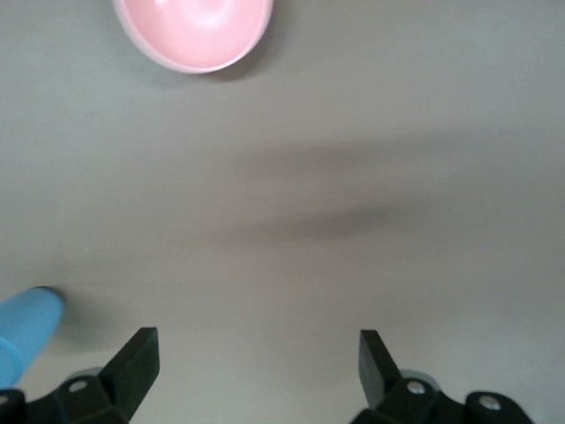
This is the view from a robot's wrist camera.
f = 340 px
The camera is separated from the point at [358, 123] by 15.8 in.
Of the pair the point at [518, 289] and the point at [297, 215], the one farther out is the point at [518, 289].
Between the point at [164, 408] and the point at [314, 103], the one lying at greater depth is the point at [164, 408].
